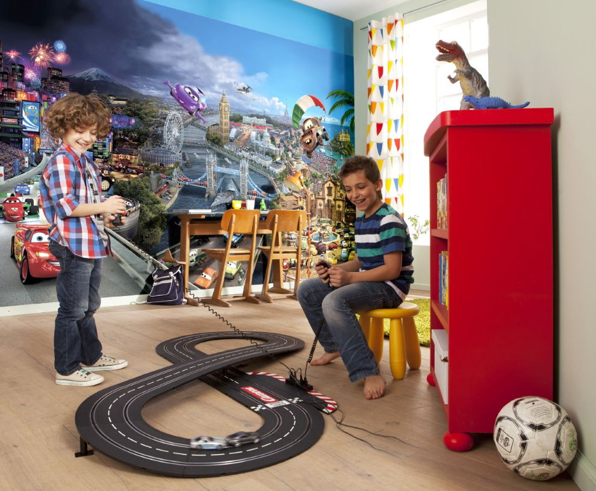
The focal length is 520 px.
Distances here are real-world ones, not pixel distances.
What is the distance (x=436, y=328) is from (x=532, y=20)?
1126mm

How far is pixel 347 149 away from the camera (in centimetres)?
567

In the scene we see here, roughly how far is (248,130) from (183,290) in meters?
1.68

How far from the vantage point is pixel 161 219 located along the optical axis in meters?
4.38

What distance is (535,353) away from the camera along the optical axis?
1376mm

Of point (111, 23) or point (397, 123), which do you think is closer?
point (111, 23)

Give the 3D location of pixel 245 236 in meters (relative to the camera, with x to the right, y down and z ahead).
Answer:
(-0.50, -0.08, 4.91)

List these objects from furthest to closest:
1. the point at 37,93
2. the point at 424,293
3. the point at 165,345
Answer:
the point at 424,293 > the point at 37,93 > the point at 165,345

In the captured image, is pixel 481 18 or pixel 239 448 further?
pixel 481 18

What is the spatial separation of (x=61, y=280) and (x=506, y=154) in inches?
64.2

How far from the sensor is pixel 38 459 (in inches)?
54.7

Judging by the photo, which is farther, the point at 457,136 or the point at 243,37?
the point at 243,37

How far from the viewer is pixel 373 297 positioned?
197 centimetres

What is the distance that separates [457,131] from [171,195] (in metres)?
3.41

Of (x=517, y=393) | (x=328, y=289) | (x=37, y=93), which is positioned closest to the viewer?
(x=517, y=393)

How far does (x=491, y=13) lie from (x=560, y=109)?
1.00 m

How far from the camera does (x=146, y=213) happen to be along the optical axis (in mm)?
4289

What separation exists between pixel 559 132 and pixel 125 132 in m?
3.56

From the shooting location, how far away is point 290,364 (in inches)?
91.2

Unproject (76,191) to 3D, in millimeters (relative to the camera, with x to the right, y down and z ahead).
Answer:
(-861, -211, 2025)

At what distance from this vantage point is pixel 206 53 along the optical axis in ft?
15.1

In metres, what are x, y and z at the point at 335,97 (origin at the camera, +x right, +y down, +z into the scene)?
(0.41, -1.59, 5.62)

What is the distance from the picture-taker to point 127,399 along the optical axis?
171 cm
